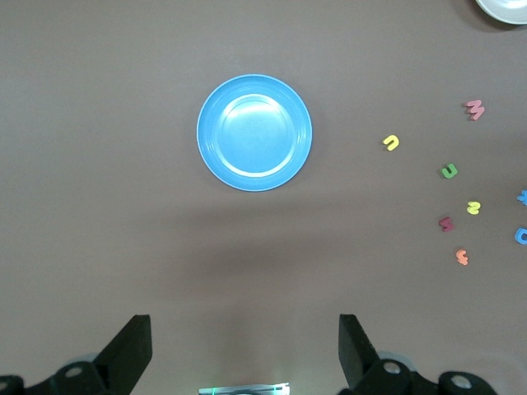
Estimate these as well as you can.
[request] Please estimate how far the blue plate at (254, 132) lies ahead of the gripper tips along its pointing axis. Roughly is fine.
[reply] 16 in forward.
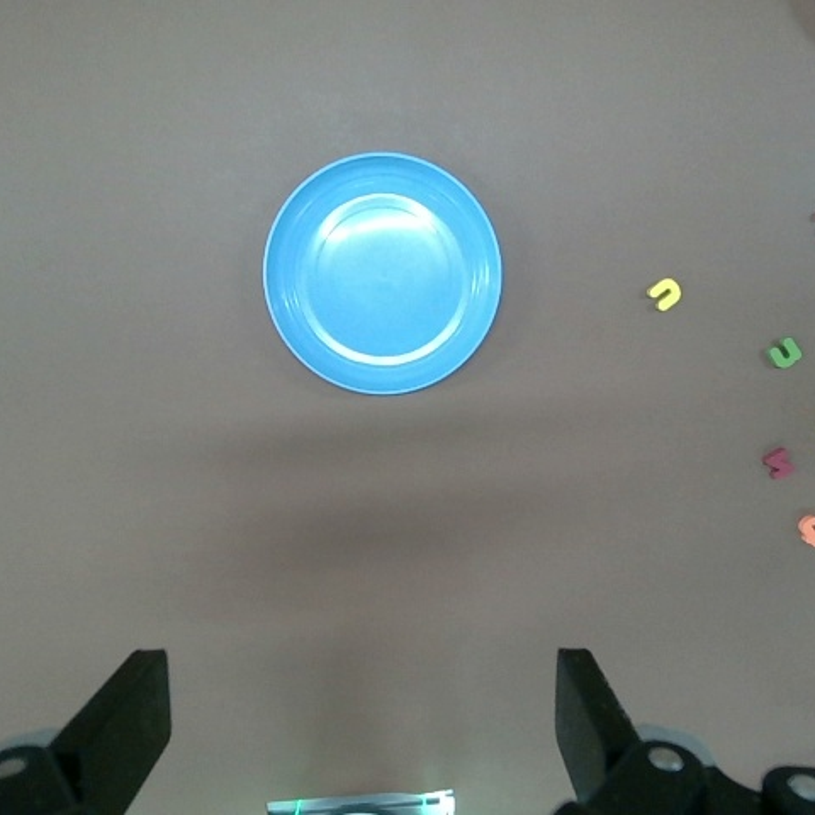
[request] Please estimate how far the blue plate at (381, 272) lies ahead of the gripper tips along its pointing axis. Roughly is fine.
[reply] 16 in forward.
